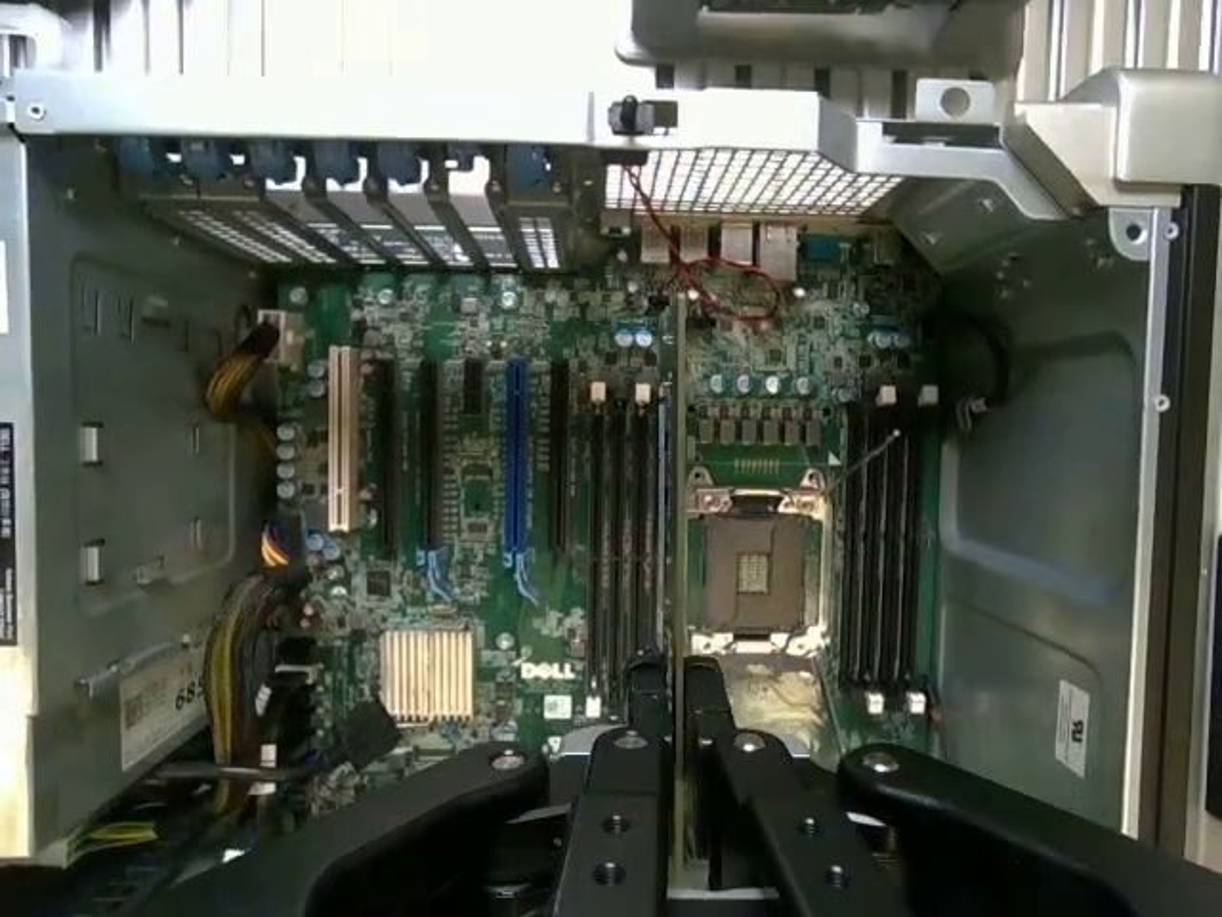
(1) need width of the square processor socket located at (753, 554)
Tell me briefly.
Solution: About 4.9 centimeters, judging by the image.
